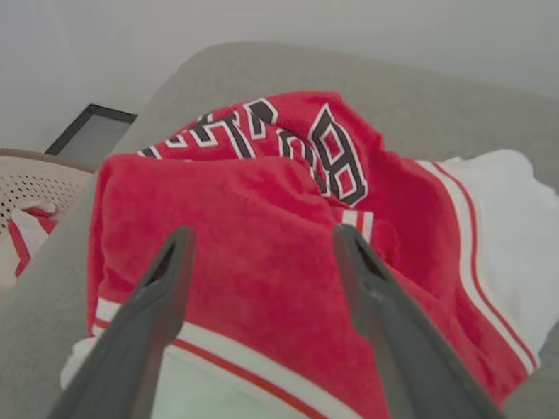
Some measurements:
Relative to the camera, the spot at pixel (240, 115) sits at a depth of 0.203 metres.
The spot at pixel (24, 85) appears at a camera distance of 0.568 metres.
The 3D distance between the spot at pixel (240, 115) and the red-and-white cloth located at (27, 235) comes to 0.488 metres.
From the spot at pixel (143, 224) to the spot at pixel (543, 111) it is 0.390 metres.
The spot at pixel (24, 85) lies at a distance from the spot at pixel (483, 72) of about 0.738 metres.
